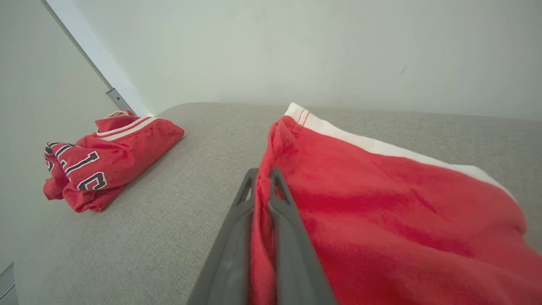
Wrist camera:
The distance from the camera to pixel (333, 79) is 45 centimetres.
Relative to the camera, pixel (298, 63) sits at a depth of 47 centimetres.
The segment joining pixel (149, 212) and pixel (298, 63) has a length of 42 centimetres.
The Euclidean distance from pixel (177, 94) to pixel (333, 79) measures 65 centimetres.
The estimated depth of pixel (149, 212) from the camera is 27 centimetres.
